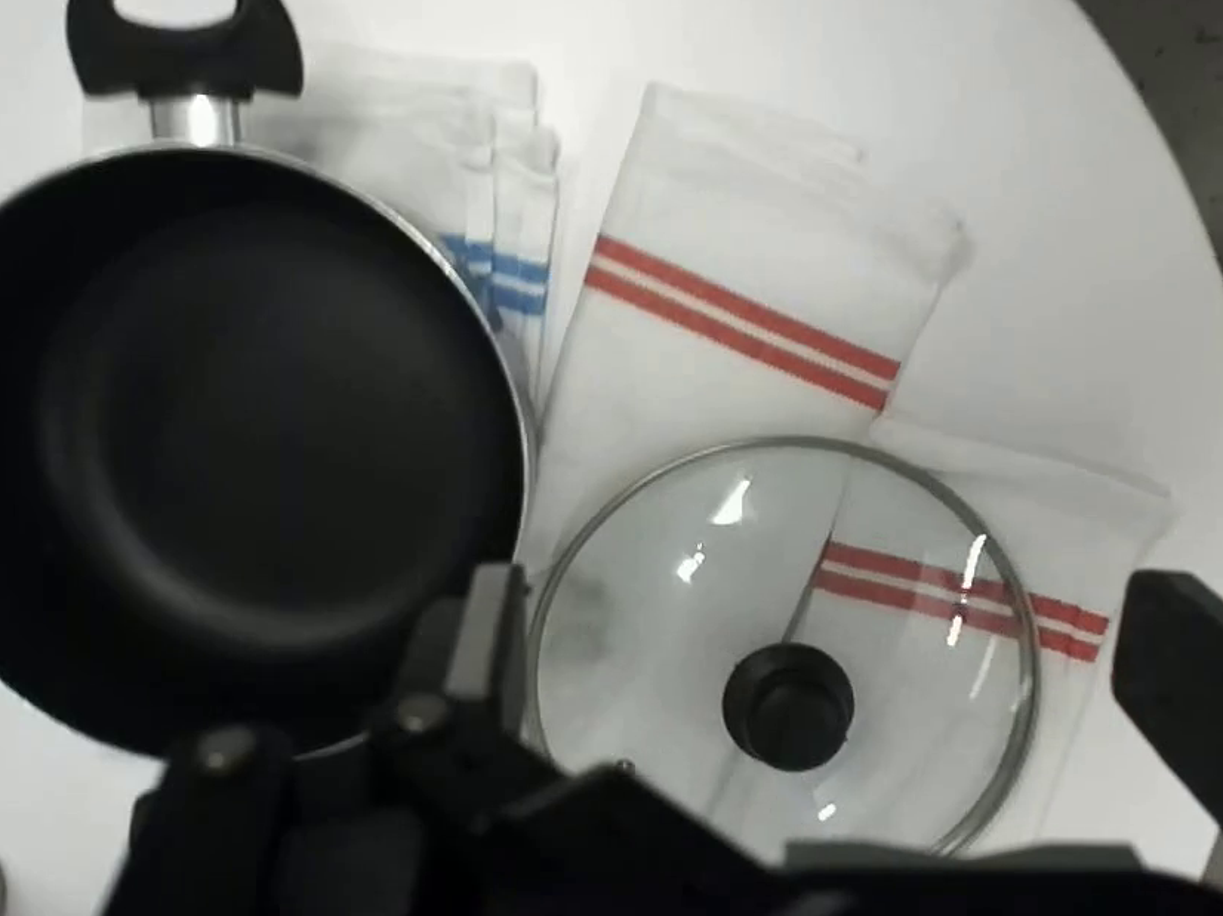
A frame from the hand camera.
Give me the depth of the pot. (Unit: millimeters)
498 mm

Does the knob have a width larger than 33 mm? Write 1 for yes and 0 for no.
1

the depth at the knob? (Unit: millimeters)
474 mm

